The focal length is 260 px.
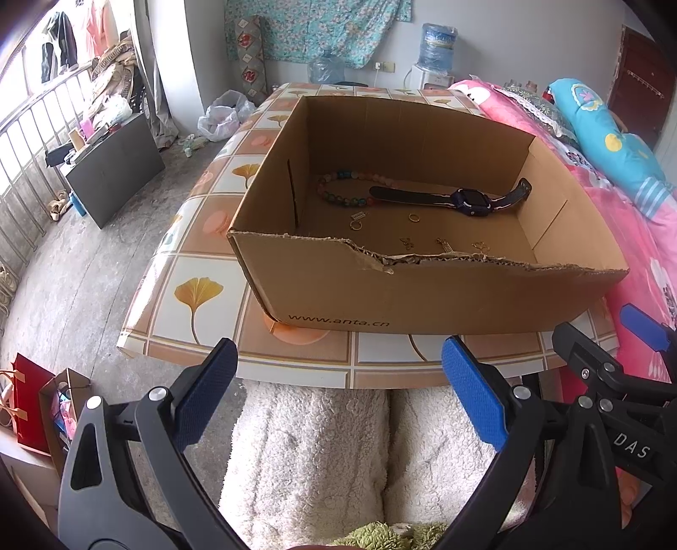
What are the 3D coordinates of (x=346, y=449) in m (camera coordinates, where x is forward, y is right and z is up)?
(0.182, 0.004, -0.150)

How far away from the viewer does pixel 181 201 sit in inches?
39.86

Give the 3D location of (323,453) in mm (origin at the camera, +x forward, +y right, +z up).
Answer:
(170, -14, -146)

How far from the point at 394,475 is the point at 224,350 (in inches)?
9.27

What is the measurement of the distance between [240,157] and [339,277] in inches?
12.44

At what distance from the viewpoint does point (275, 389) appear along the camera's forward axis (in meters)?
0.201

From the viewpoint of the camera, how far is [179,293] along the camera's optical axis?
0.223 meters

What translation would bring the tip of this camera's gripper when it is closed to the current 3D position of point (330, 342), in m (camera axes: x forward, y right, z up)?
(0.077, -0.009, -0.023)

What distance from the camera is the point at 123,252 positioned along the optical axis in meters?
0.841

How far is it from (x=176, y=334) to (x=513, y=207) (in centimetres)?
44.2

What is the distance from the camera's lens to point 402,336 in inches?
8.26

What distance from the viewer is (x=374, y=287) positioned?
0.148m

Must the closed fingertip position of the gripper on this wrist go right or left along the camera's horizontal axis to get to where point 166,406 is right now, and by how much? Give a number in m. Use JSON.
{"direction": "left", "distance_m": 0.054}

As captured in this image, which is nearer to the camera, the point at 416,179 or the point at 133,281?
the point at 416,179

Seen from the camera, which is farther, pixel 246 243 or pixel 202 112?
pixel 202 112

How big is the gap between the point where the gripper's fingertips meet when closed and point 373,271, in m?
0.038

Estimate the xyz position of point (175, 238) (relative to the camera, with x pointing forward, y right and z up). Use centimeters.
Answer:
(26.1, -19.6, 3.8)

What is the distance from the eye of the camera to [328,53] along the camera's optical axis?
1.405m

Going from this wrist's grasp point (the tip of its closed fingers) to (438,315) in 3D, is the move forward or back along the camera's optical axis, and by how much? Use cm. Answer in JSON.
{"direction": "forward", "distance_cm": 4.4}

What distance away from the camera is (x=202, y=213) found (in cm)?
28.3

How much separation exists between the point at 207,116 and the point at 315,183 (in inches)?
57.45

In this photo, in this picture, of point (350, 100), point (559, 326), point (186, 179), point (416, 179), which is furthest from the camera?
point (186, 179)

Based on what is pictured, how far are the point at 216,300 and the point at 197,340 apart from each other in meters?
0.042

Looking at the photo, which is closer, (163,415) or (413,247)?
(163,415)

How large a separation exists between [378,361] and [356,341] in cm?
2.4

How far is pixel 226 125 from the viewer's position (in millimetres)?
1255

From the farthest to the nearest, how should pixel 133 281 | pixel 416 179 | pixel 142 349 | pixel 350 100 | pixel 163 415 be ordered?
1. pixel 133 281
2. pixel 416 179
3. pixel 350 100
4. pixel 142 349
5. pixel 163 415
